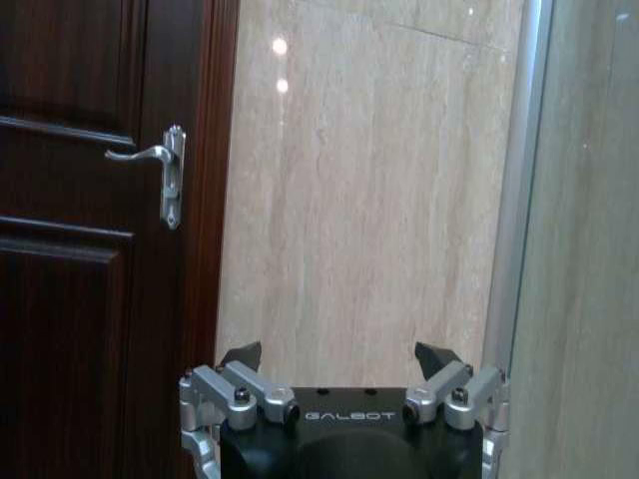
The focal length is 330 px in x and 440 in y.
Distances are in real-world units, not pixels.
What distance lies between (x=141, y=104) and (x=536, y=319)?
856 mm

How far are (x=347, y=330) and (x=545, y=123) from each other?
0.463 meters

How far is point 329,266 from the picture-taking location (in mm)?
596

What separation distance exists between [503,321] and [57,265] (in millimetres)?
871

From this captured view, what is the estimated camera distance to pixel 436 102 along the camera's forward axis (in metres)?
0.603

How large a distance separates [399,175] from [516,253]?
0.247 m

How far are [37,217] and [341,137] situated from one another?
1.957 ft

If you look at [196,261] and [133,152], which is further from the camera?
[133,152]

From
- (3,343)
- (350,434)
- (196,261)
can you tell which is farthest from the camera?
(3,343)

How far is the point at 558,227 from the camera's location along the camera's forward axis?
0.658m

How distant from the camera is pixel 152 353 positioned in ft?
2.183

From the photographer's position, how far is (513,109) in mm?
621

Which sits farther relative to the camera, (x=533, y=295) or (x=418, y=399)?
(x=533, y=295)

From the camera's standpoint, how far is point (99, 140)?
24.60 inches

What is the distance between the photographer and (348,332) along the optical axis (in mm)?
609

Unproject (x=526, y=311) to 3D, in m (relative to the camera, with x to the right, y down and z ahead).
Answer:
(0.410, 0.101, 0.650)

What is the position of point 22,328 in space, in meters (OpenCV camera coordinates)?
(-0.592, 0.123, 0.631)

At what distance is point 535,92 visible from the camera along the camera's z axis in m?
0.591

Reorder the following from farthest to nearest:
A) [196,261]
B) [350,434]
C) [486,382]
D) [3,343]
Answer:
[3,343] → [196,261] → [486,382] → [350,434]

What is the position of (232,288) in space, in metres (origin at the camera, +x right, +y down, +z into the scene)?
(-0.163, 0.058, 0.575)

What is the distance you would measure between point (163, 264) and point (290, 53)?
15.71 inches

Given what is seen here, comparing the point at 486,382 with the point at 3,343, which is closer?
the point at 486,382

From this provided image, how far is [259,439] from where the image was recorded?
4.91 inches
